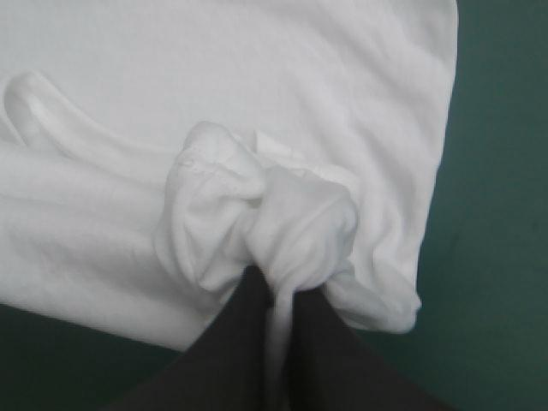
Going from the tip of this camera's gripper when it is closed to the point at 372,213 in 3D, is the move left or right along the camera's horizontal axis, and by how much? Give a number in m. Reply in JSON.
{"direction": "right", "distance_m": 0.048}

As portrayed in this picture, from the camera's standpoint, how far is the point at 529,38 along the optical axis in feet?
0.694

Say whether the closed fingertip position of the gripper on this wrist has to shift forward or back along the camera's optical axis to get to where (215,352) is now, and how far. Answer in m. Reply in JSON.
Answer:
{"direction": "back", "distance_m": 0.046}

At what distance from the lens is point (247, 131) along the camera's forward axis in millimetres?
216

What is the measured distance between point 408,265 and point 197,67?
5.78 inches

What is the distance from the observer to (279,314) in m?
0.102

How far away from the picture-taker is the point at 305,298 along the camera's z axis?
9.8 cm

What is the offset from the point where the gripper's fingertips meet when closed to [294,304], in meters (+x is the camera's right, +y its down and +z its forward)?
(0.003, -0.005, -0.026)

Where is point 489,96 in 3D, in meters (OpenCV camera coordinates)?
(0.109, -0.045, 0.215)

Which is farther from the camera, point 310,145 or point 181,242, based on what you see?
point 310,145

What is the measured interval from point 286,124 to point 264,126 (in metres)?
0.011

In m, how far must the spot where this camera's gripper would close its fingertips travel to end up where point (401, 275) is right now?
0.101

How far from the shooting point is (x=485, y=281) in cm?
21.3

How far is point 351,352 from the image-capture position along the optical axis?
77mm

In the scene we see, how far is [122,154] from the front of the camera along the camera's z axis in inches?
8.14

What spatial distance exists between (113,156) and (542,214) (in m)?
0.211

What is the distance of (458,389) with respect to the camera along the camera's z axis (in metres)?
0.215

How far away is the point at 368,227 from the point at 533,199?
8.1 centimetres

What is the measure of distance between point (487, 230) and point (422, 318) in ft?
0.181

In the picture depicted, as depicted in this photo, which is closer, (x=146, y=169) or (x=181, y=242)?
(x=181, y=242)

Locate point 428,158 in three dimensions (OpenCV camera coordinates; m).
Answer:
(0.077, -0.013, 0.211)

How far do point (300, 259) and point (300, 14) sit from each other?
15.6cm

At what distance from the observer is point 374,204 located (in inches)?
8.27

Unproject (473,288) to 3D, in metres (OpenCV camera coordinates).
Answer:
(0.101, 0.052, 0.214)
